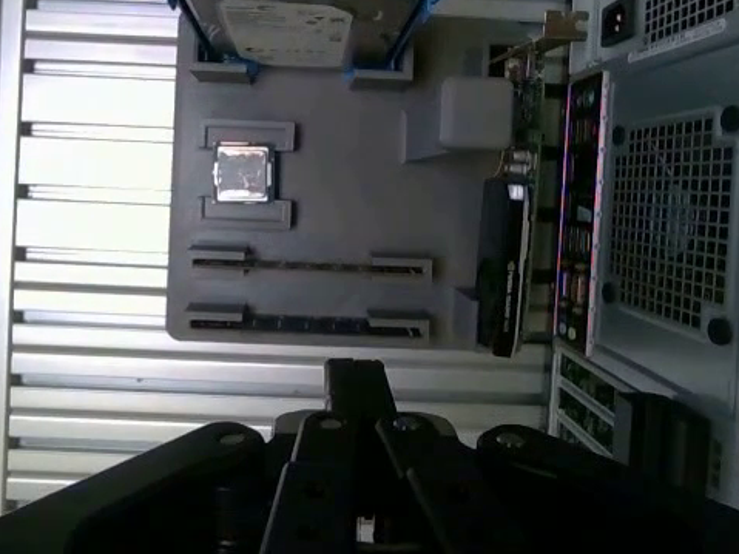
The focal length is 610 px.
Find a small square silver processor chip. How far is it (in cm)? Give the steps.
Position in the image: (242, 167)
Edge pixels: (213, 173), (272, 173)
Apparent size = 272 - 213 = 59 px
Real size ≈ 3.5 cm
Distance = focal length * real size / apparent size = 610 * 3.5 / 59 = 36.2 cm
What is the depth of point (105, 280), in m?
0.381
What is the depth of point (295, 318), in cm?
37.4
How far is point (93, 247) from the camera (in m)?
0.380
